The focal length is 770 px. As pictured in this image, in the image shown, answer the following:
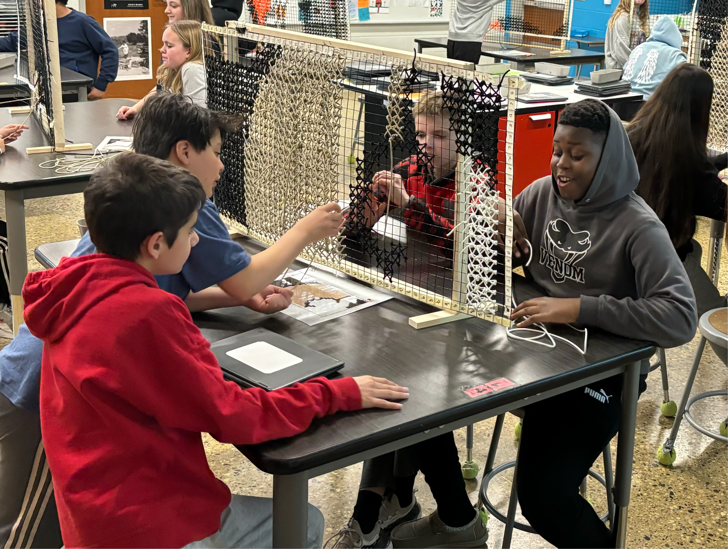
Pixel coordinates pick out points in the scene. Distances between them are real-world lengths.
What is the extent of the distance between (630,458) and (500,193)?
64cm

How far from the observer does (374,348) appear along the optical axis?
1532 millimetres

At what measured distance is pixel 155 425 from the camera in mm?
1159

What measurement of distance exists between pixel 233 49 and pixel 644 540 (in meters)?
1.67

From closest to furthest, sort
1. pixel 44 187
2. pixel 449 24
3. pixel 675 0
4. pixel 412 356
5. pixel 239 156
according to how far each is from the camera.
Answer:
pixel 412 356
pixel 239 156
pixel 44 187
pixel 449 24
pixel 675 0

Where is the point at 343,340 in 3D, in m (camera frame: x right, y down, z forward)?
(-0.04, 0.13, 1.57)

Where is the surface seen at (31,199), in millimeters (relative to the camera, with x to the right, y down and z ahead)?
(-1931, -434, 4453)

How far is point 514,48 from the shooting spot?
6.79 m

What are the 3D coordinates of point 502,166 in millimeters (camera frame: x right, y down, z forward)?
(286, -223, 1593)

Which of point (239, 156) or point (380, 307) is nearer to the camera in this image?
point (380, 307)

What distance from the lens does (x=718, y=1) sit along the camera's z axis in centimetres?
300

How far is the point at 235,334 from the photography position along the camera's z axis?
160 cm

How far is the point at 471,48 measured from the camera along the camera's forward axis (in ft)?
19.2

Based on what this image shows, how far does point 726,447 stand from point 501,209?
1403mm

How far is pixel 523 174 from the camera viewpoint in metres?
4.08

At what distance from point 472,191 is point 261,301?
0.52 meters

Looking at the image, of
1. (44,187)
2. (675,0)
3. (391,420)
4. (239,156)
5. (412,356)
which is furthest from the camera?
(675,0)

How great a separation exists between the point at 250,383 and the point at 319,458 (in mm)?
230

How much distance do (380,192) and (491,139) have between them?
1.28ft

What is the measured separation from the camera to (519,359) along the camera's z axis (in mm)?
1492

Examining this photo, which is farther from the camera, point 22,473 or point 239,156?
point 239,156

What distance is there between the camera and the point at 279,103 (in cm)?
185
